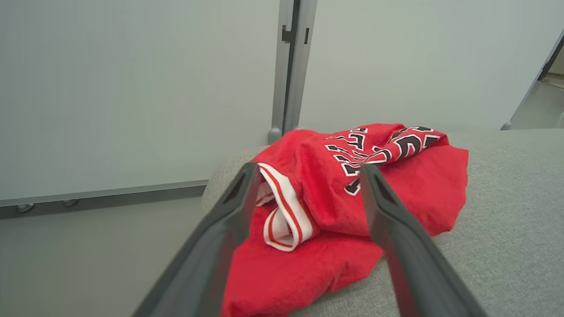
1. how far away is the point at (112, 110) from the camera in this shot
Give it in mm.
Somewhere near 566 millimetres.
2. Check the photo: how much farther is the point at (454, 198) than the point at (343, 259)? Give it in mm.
It's 30 millimetres farther away.
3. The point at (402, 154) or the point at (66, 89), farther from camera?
The point at (66, 89), by depth.
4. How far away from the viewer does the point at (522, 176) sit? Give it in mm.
Somewhere near 365 millimetres.
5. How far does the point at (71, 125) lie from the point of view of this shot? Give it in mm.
Maybe 561 millimetres.
